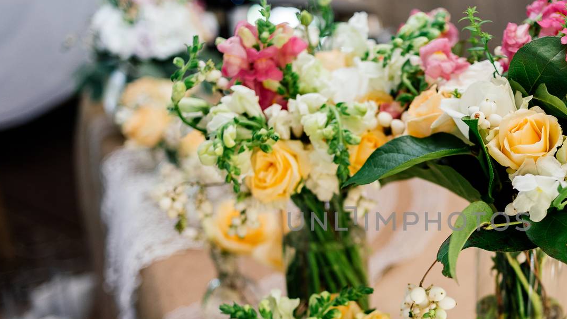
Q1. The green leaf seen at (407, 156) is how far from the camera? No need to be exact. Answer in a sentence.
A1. The depth of the green leaf seen at (407, 156) is 80cm.

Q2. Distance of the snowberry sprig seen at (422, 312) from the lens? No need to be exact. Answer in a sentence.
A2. The snowberry sprig seen at (422, 312) lies at roughly 77cm from the camera.

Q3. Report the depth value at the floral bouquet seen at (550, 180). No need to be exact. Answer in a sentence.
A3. From the viewpoint of this photo, the floral bouquet seen at (550, 180) is 74cm away.

